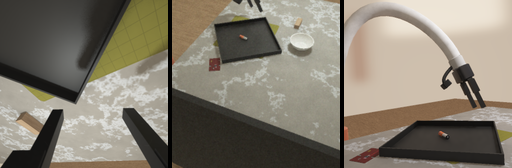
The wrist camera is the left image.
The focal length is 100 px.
Operator: How much should the hand move in the plane at right angles to the fingers to point right at the block located at (29, 123)? A rough figure will do.
Robot: 0.17 metres left / 0.11 metres down.
Operator: how far till the fingertips are even with the block located at (29, 123)
A rough figure will do.
Robot: 0.13 metres.
